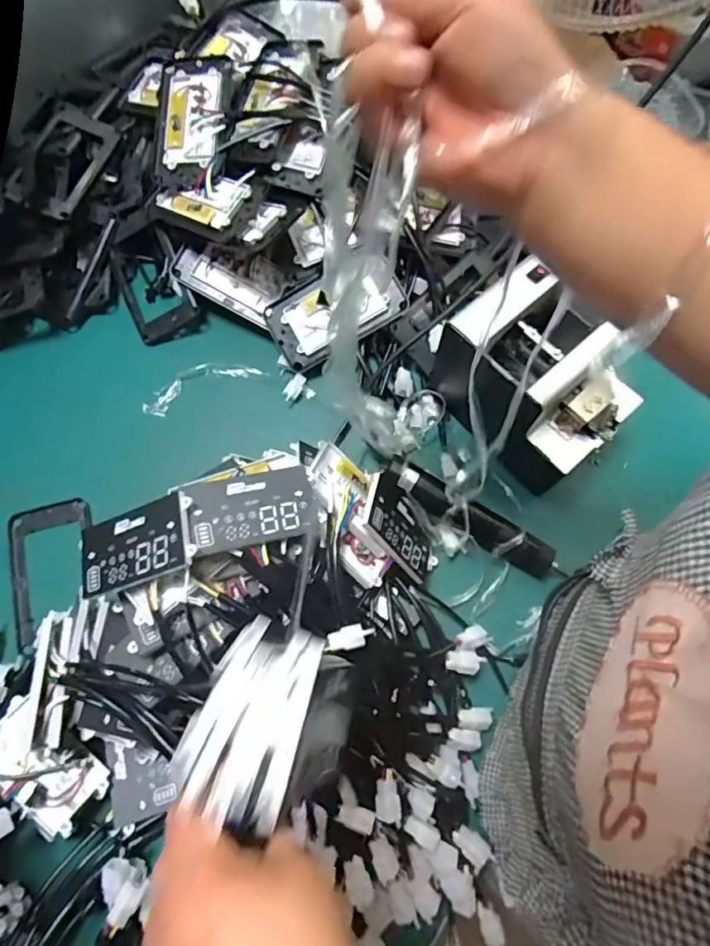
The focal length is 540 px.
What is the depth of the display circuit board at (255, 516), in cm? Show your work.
Opposite edges: (187, 523), (315, 495)
Physical span ≈ 10.9 cm
Span in the image = sqrt((315 - 187)^2 + (523 - 495)^2) = 131 px
Depth = focal length * physical span / span in the image = 540 * 10.9 / 131 = 44.9 cm
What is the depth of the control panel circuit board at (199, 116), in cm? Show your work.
Opposite edges: (201, 59), (185, 188)
Physical span ≈ 15.4 cm
Span in the image = sqrt((201 - 185)^2 + (188 - 59)^2) = 130 px
Depth = focal length * physical span / span in the image = 540 * 15.4 / 130 = 64.0 cm
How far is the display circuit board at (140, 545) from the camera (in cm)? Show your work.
Opposite edges: (81, 570), (185, 529)
Physical span ≈ 9.1 cm
Span in the image = sqrt((185 - 81)^2 + (570 - 529)^2) = 112 px
Depth = focal length * physical span / span in the image = 540 * 9.1 / 112 = 43.9 cm
